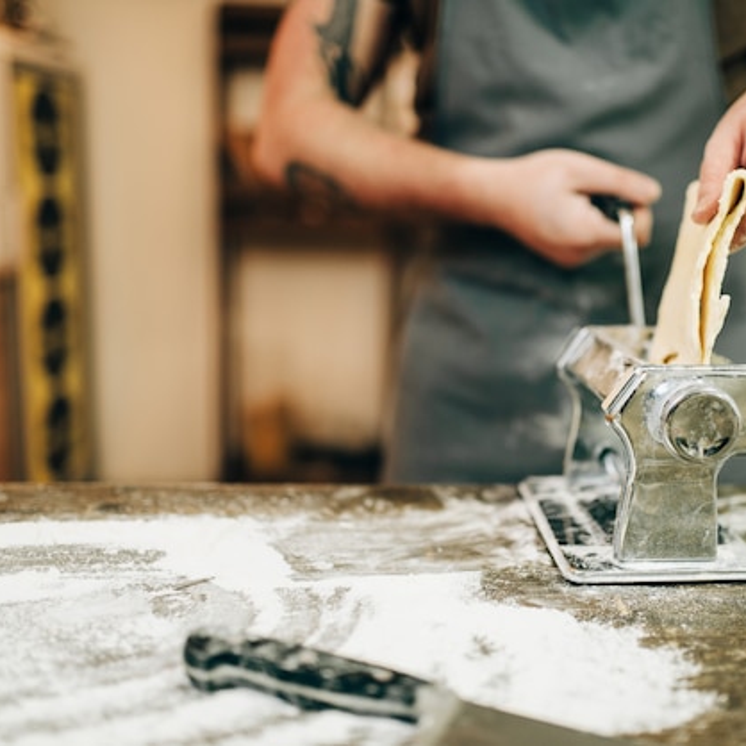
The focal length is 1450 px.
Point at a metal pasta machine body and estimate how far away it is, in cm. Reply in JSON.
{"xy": [652, 464], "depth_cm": 88.7}
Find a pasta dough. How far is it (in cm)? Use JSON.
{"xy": [700, 277], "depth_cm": 89.9}
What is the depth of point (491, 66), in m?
1.270
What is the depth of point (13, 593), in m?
0.852
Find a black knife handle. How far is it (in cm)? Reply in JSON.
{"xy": [302, 675], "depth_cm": 75.3}
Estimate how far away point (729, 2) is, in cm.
126.8
